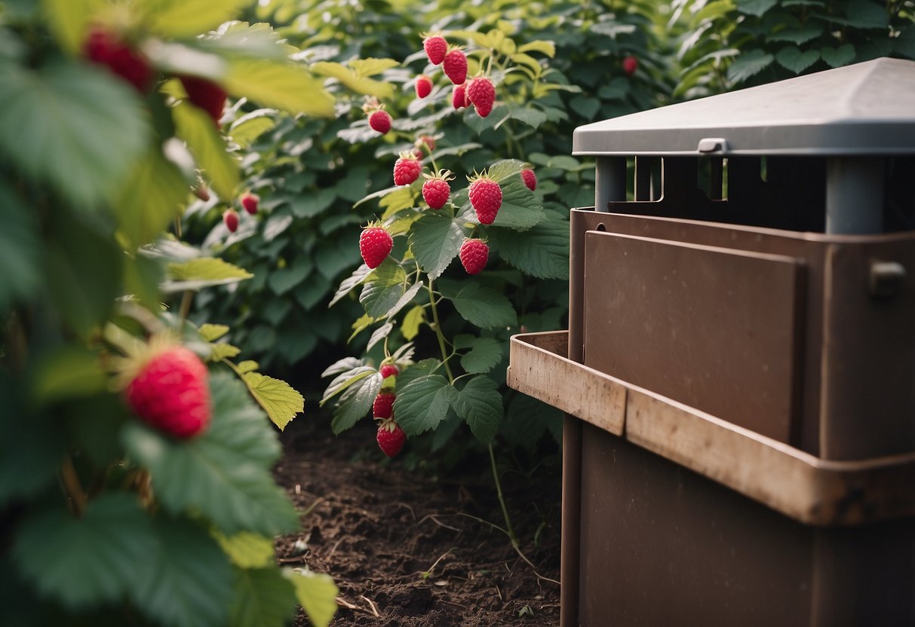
Prompt: Planning a pinch grasp: is the ripe raspberry seen at (172, 392) narrower than the 0.05 metres finger gap?
Response: Yes.

Prompt: How far is the ripe raspberry seen at (172, 392) from me, looking through this camera, in metres? Roughly is fine. Digits only.
Response: 0.35

